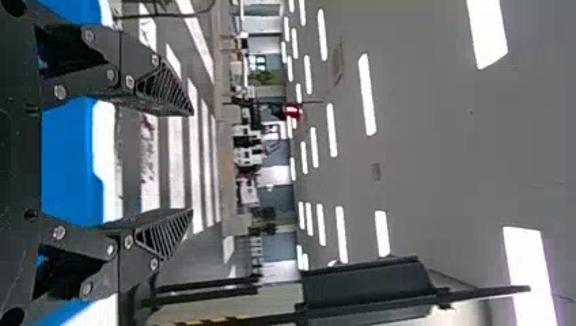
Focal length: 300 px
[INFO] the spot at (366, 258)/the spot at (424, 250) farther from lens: The spot at (366, 258).
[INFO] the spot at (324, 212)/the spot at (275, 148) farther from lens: The spot at (275, 148).
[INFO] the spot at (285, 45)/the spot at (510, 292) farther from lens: The spot at (285, 45).
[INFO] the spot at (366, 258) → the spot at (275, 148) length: 446 centimeters.
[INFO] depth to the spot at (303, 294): 152 centimeters.
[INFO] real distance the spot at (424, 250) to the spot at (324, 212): 408 centimeters.
